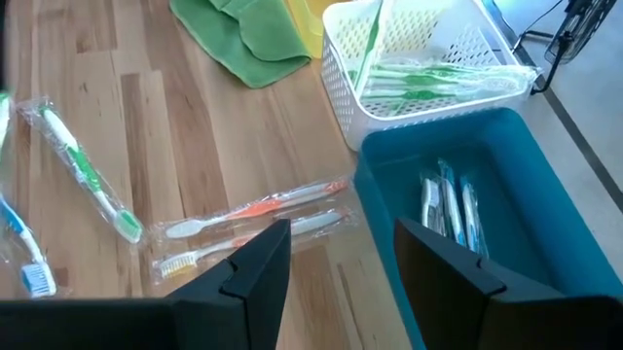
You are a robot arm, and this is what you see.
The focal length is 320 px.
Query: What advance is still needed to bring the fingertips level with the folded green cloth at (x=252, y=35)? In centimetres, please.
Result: 33.5 centimetres.
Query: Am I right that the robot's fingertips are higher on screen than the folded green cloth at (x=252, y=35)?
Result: No.
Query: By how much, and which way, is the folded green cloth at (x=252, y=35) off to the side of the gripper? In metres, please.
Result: Left 0.094 metres.
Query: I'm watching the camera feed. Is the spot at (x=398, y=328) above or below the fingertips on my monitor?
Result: Below.
